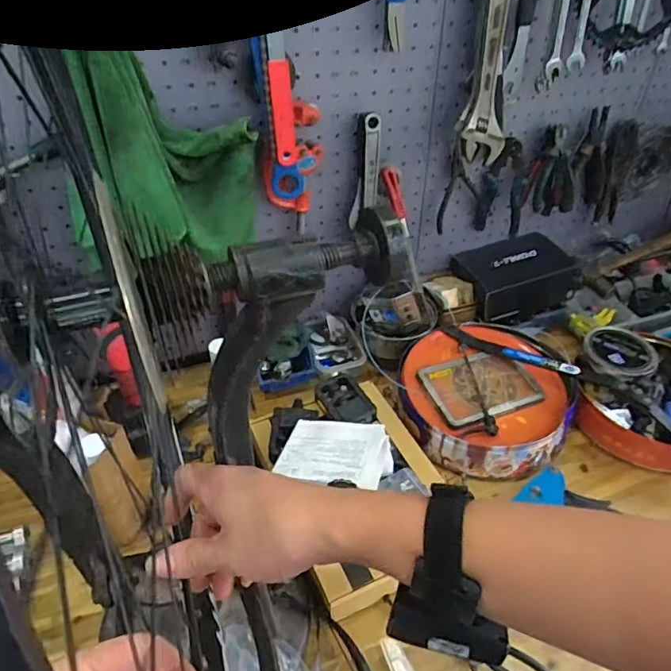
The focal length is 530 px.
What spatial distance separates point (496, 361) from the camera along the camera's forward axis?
0.926 m

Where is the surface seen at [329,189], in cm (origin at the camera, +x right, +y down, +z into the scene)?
(-0.9, -24.7, 90.2)

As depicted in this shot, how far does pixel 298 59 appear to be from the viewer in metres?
0.760

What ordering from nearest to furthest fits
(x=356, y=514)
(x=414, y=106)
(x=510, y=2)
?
(x=356, y=514), (x=510, y=2), (x=414, y=106)

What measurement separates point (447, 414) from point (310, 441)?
22.3 centimetres

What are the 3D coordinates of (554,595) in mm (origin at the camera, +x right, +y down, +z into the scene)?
(106, 127, 252)

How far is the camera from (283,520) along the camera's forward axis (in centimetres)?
30.3

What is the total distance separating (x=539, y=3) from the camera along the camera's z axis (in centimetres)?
79.3

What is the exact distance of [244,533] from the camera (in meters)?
0.313

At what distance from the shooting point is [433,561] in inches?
10.84

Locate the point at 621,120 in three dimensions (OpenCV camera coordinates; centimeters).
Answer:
(54.9, -41.3, 99.7)

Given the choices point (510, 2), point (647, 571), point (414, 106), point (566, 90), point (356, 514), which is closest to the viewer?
point (647, 571)

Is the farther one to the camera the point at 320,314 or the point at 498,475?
the point at 320,314

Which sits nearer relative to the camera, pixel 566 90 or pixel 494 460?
pixel 494 460

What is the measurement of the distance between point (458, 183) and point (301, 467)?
60.1 centimetres

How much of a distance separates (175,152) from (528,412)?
0.664 meters

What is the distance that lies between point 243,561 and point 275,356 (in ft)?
2.153

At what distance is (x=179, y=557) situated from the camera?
0.340 m

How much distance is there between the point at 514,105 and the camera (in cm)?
90.6

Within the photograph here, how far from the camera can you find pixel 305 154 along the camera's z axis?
31.84 inches

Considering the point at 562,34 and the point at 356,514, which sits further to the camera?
the point at 562,34

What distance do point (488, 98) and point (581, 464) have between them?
1.963 feet

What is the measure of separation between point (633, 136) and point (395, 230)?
90.0 cm
